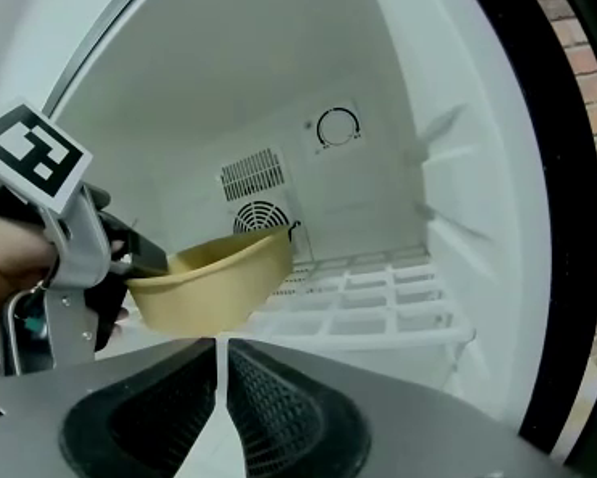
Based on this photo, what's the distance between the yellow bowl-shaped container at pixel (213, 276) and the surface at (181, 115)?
16.6cm
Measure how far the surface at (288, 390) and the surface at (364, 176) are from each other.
23.6cm
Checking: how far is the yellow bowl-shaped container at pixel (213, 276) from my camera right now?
15.6cm
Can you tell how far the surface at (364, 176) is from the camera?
26.5cm
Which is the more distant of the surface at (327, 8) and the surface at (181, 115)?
the surface at (181, 115)
